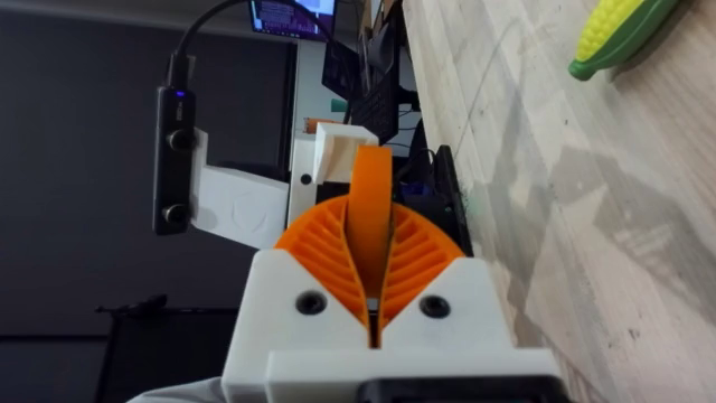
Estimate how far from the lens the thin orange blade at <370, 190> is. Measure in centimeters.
I'd estimate 16.1cm.
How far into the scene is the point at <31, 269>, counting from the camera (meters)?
I'd say 2.020m.
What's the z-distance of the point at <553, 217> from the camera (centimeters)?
31.6cm.
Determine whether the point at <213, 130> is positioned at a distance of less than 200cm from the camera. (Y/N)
N.
